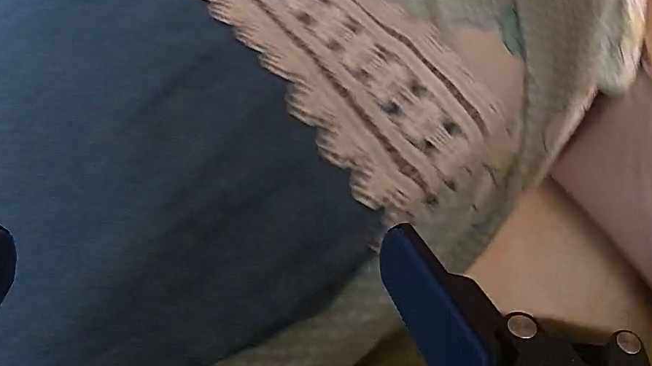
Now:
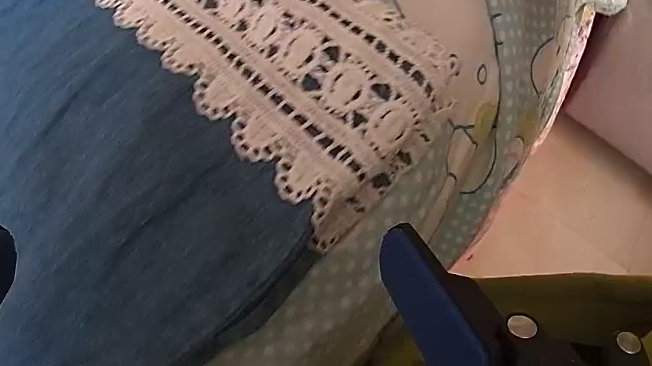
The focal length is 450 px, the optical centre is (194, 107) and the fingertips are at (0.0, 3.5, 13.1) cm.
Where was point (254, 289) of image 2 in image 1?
[330, 277]
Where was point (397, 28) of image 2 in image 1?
[469, 79]
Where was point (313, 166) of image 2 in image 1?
[389, 180]
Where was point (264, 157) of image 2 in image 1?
[348, 165]
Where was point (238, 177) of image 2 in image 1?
[321, 178]
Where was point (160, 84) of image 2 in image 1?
[258, 83]
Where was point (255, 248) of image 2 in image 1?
[330, 242]
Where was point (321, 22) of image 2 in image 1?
[408, 60]
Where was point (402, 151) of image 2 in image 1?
[453, 179]
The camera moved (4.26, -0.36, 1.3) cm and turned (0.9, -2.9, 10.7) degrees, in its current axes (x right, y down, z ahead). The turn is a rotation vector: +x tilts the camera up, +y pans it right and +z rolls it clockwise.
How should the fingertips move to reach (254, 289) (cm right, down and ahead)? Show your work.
Same point in image 1: (330, 277)
Lens distortion: too large to triangulate
Depth ≈ 11.4 cm
Right of the camera ≈ 1.6 cm
Down from the camera ≈ 4.9 cm
From the fingertips = (right, down, depth) − fingertips = (1.6, 4.9, 11.4) − (0.0, 3.5, 13.1) = (1.6, 1.4, -1.7) cm
Between the fingers? yes
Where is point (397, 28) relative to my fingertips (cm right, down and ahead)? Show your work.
Same point in image 1: (469, 79)
Lens distortion: too large to triangulate
Depth ≈ 14.0 cm
Right of the camera ≈ 6.9 cm
Down from the camera ≈ -2.7 cm
From the fingertips = (right, down, depth) − fingertips = (6.9, -2.7, 14.0) − (0.0, 3.5, 13.1) = (6.9, -6.2, 0.9) cm
Between the fingers? no
